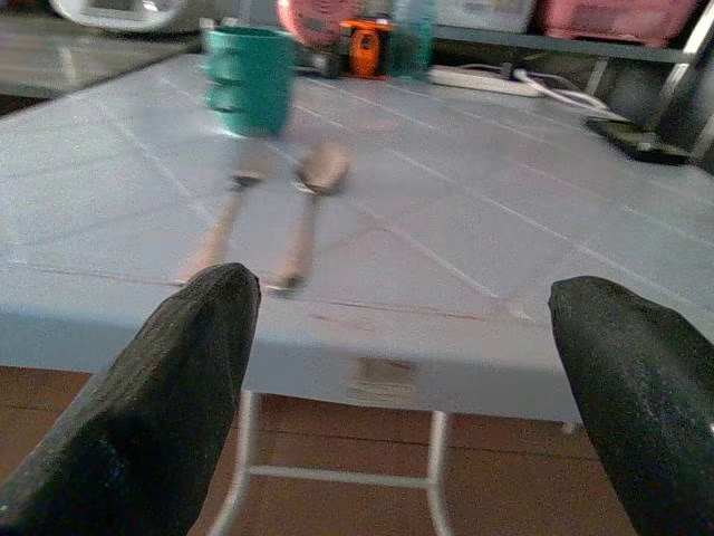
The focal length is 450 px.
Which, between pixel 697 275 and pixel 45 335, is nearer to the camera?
pixel 45 335

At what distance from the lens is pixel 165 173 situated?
13.91 inches

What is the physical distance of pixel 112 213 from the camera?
0.953 ft

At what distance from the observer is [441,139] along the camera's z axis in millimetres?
503

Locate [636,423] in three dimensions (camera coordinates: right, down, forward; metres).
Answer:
(0.044, 0.025, 0.070)

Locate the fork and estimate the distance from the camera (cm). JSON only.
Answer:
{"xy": [223, 223], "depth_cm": 29.3}

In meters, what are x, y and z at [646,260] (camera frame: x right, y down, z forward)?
(0.203, -0.001, 0.310)

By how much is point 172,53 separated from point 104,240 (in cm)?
68.3

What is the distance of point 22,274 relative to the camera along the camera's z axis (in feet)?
0.75

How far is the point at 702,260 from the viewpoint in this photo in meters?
0.32

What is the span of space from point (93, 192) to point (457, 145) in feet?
1.16

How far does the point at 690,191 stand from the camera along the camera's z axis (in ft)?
1.46

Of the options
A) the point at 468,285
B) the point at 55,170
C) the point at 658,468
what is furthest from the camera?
the point at 55,170

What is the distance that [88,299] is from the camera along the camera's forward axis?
0.22 meters

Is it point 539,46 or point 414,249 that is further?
point 539,46

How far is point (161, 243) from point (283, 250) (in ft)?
0.24

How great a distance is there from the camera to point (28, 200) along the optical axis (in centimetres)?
29.7

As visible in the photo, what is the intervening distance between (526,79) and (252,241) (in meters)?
0.65
